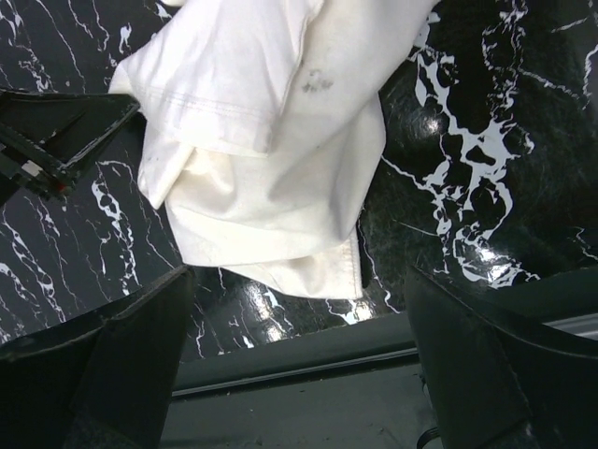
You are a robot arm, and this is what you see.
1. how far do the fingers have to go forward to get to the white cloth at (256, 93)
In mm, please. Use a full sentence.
Ignoring sideways offset, the white cloth at (256, 93) is ahead of the fingertips along the approach axis by 96 mm.
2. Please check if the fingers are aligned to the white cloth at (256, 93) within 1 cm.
No.
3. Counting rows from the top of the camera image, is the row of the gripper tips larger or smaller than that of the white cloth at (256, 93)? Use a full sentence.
The row number is larger for the gripper tips.
